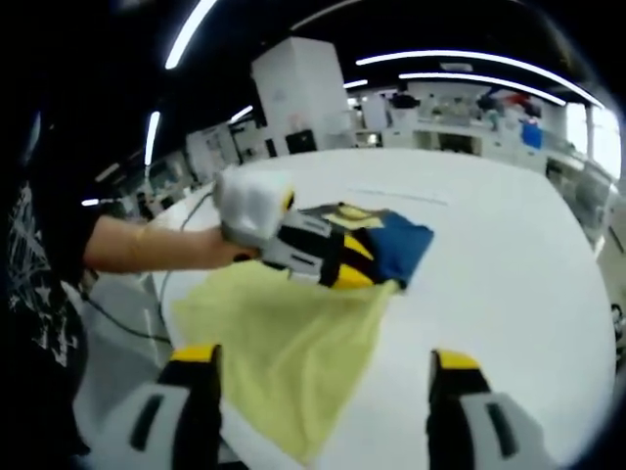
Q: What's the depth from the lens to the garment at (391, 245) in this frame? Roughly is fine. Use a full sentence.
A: Along the camera's viewing axis, the garment at (391, 245) is 327 mm out.
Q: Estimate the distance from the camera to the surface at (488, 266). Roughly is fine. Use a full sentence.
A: The distance from the camera to the surface at (488, 266) comes out to 239 mm.
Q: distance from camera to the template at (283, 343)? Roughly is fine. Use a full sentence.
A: In this image, the depth of the template at (283, 343) is roughly 233 mm.
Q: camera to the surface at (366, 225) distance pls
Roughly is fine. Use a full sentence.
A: The surface at (366, 225) sits 398 mm from the camera.
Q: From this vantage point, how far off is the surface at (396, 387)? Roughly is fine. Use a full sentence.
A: By my estimate, the surface at (396, 387) is 161 mm from the camera.
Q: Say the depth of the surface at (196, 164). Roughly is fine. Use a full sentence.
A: The z-distance from the camera to the surface at (196, 164) is 4488 mm.
